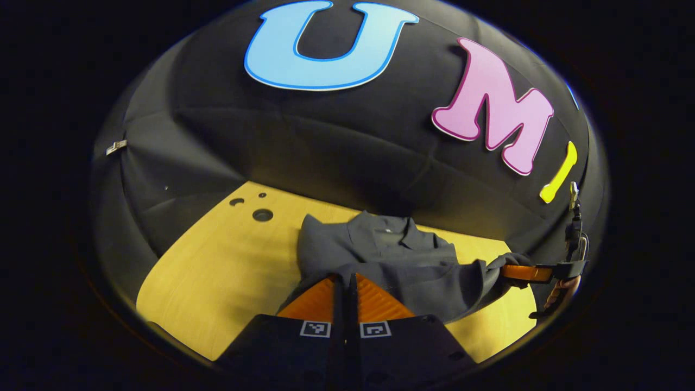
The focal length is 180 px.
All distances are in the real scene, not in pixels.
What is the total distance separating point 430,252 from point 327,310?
15.73 inches

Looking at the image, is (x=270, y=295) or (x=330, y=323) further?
(x=270, y=295)

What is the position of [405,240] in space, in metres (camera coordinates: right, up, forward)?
(0.156, -0.125, 0.428)

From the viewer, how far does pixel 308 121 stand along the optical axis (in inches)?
12.18

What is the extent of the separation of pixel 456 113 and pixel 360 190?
30.9 cm

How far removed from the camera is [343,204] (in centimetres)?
49.8

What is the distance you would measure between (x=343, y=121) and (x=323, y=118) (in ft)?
0.135

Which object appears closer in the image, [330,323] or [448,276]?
[330,323]

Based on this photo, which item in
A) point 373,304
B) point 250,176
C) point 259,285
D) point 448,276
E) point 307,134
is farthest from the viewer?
point 250,176

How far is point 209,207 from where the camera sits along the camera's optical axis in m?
0.473

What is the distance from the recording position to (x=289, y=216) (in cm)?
43.0

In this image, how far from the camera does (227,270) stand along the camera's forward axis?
0.241 meters

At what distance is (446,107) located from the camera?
9.59 inches

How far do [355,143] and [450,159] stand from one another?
21.0 centimetres

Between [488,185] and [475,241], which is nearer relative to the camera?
[488,185]

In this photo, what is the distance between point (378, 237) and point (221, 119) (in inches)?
21.04

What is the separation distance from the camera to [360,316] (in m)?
0.078

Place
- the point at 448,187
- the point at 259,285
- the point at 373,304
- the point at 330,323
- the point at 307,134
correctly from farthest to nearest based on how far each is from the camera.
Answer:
the point at 448,187 > the point at 307,134 > the point at 259,285 > the point at 373,304 > the point at 330,323

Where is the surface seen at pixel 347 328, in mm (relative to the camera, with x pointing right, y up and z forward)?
(0, -78, 68)

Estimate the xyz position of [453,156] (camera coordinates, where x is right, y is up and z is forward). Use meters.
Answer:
(0.232, 0.105, 0.317)

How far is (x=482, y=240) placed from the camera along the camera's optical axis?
1.668 ft

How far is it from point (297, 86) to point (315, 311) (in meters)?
0.359

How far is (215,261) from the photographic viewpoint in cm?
24.6
